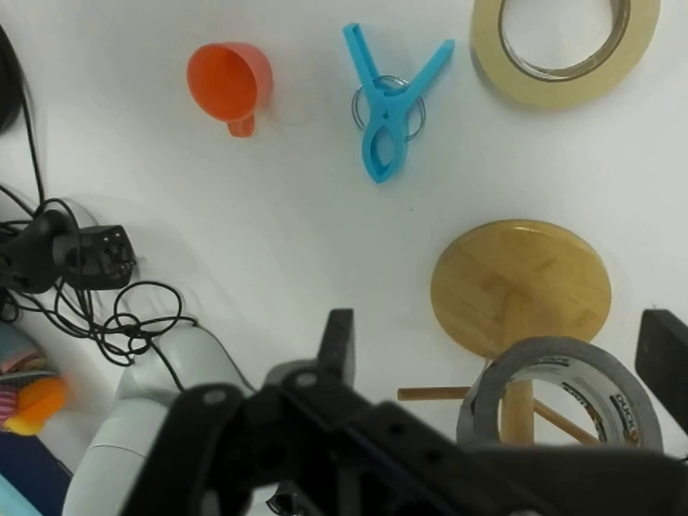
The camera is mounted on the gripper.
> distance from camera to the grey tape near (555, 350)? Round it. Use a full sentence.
Relative to the camera, the grey tape near (555, 350) sits at a depth of 29 centimetres.
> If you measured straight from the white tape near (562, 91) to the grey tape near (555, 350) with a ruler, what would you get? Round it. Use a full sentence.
In the real scene, the white tape near (562, 91) and the grey tape near (555, 350) are separated by 19 centimetres, point to point.
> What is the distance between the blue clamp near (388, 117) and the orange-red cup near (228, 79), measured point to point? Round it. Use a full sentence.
distance from the blue clamp near (388, 117) to the orange-red cup near (228, 79) is roughly 13 centimetres
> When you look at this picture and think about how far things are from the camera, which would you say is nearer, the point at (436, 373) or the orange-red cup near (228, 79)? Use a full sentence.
When the point at (436, 373) and the orange-red cup near (228, 79) are compared by distance to the camera, the closer is the orange-red cup near (228, 79).
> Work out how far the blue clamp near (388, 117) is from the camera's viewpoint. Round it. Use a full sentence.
In camera coordinates, the blue clamp near (388, 117) has a depth of 41 centimetres.
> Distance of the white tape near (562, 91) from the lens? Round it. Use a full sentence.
The distance between the lens and the white tape near (562, 91) is 36 centimetres.
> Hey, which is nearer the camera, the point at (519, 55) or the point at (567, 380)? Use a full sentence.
Of the point at (567, 380) and the point at (519, 55), the one nearer the lens is the point at (567, 380).
